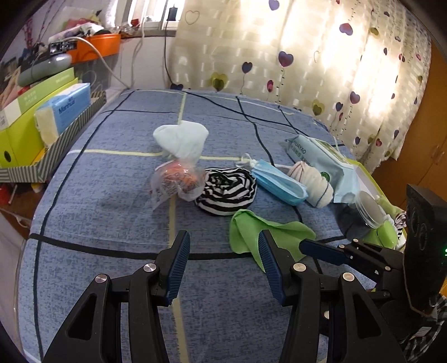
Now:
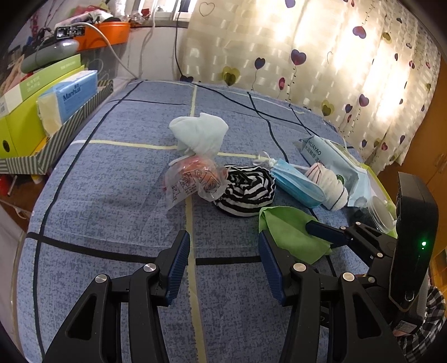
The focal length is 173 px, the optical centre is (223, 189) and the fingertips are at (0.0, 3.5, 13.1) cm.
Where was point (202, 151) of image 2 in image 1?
[182, 156]
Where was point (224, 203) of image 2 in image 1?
[204, 204]
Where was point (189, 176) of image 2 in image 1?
[169, 179]
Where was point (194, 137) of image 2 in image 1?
[174, 144]
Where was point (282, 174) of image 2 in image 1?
[263, 174]
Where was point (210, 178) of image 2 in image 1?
[189, 180]
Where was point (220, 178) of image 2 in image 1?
[199, 180]
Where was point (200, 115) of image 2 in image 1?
[181, 122]
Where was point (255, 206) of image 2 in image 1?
[235, 205]
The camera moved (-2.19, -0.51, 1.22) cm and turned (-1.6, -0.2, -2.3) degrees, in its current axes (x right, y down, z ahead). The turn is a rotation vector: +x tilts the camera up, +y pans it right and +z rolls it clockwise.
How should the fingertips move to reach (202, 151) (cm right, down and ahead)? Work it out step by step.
Same point in image 1: (182, 156)
Lens distortion: small
With the camera's turn undone = (182, 156) rotated by (1.6, 0.2, 2.3) degrees = (184, 149)
Shift in x = 184 - 202 = -18 px
Pixels from centre = 184 - 223 = -39 px
Depth = (focal length * move right - pixels from centre * move ahead) / shift = (173 * (-2.19) - (-39) * 1.22) / (-18) = (-378.87 - (-47.58)) / (-18) = -331.29 / (-18) = 18.4 cm
Right of the camera: about -2.3 cm
Down from the camera: about -4.2 cm
Offset = (right, down, depth) - fingertips = (-2.3, -4.2, 18.4) - (0.0, 3.5, 13.1) = (-2.3, -7.7, 5.3) cm
If I closed now, would that point be between the fingertips? no
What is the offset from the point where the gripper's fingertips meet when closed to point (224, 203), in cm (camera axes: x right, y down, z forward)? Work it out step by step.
Same point in image 1: (204, 204)
Lens distortion: small
With the camera's turn undone = (204, 204) rotated by (1.6, 0.2, 2.3) degrees = (204, 198)
Shift in x = 204 - 224 = -20 px
Pixels from centre = 204 - 223 = -19 px
Depth = (focal length * move right - pixels from centre * move ahead) / shift = (173 * (-2.19) - (-19) * 1.22) / (-20) = (-378.87 - (-23.18)) / (-20) = -355.69 / (-20) = 17.8 cm
Right of the camera = (x - centre x) * depth / focal length = (224 - 223) * 17.8 / 173 = 0.1 cm
Down from the camera = (y - centre y) * depth / focal length = (203 - 189) * 17.8 / 173 = 1.4 cm
Offset = (right, down, depth) - fingertips = (0.1, 1.4, 17.8) - (0.0, 3.5, 13.1) = (0.1, -2.1, 4.7) cm
If I closed now, would that point be between the fingertips? no
